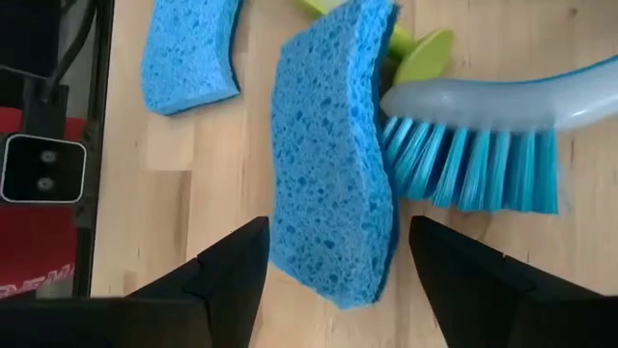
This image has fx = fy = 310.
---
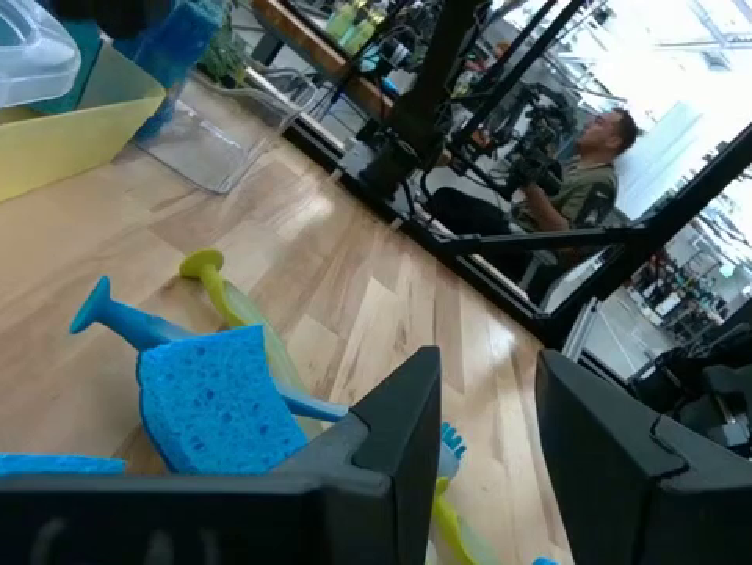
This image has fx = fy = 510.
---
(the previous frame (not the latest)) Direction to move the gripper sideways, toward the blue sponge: left.
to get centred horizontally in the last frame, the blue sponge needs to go right.
